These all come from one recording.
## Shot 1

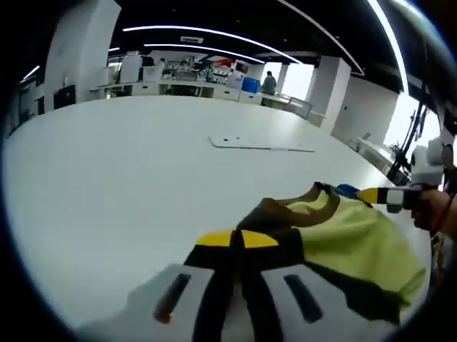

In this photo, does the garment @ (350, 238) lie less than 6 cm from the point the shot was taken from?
nope

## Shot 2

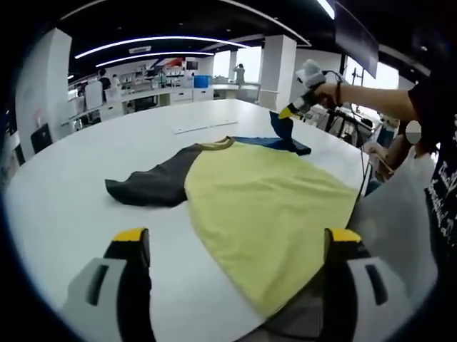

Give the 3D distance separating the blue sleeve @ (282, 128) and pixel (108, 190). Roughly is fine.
Straight-line distance, the blue sleeve @ (282, 128) to pixel (108, 190): 48 cm.

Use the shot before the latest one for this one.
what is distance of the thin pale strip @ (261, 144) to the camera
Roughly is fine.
As far as I can tell, the thin pale strip @ (261, 144) is 33 cm from the camera.

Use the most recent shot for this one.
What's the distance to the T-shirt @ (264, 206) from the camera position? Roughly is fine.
Seen from the camera, the T-shirt @ (264, 206) lies at a depth of 26 cm.

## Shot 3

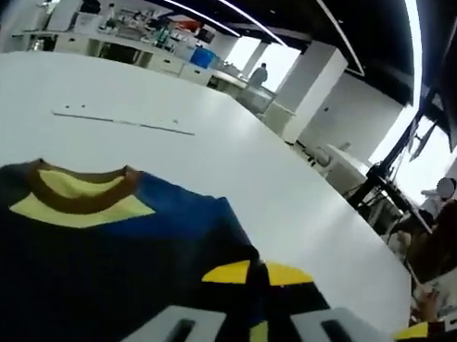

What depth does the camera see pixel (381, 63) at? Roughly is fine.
Pixel (381, 63) sits 265 cm from the camera.

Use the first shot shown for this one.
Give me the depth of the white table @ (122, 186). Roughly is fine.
Measured from the camera, the white table @ (122, 186) is 14 cm away.

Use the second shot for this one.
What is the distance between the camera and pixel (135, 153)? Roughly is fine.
The depth of pixel (135, 153) is 39 cm.

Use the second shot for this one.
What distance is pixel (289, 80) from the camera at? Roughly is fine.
As far as I can tell, pixel (289, 80) is 391 cm from the camera.

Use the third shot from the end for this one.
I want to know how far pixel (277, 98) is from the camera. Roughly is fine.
The picture puts pixel (277, 98) at a depth of 257 cm.

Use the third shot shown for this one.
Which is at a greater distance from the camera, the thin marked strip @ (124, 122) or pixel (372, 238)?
Of the thin marked strip @ (124, 122) and pixel (372, 238), the camera is farther from pixel (372, 238).

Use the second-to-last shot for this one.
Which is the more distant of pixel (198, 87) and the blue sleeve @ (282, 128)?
Of pixel (198, 87) and the blue sleeve @ (282, 128), the more remote from the camera is pixel (198, 87).

